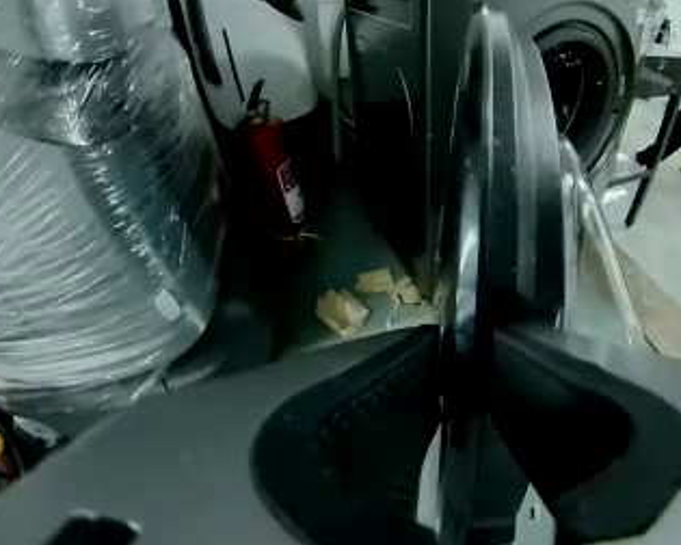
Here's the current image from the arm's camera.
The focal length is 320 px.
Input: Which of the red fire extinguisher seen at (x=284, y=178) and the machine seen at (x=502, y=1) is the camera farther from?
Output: the red fire extinguisher
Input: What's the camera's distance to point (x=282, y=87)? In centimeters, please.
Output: Depth: 102.6 centimeters.
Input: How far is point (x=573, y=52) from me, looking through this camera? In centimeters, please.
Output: 44.3 centimeters.
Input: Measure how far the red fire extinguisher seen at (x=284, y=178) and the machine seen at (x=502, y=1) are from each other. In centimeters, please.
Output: About 66.6 centimeters.
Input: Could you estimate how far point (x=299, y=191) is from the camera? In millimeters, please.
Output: The depth is 926 millimeters.
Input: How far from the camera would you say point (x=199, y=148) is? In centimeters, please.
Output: It's about 64.6 centimeters away.
